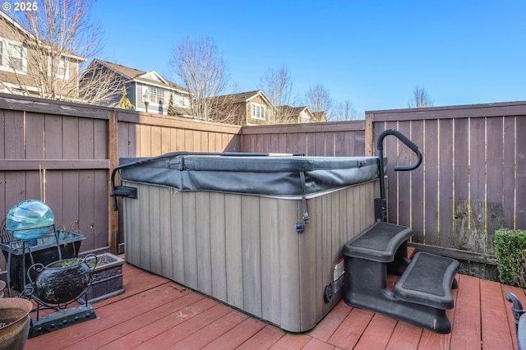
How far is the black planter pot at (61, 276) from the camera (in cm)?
174.9
